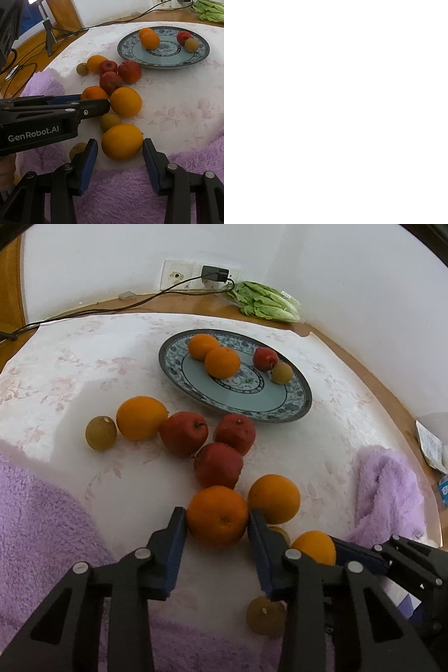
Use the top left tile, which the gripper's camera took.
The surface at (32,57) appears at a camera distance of five hundred twenty-eight millimetres.
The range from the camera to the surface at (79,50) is three hundred twenty-five millimetres.
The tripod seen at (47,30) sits three hundred ninety-four millimetres from the camera.
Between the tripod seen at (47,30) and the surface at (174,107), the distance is five hundred twenty-two millimetres.
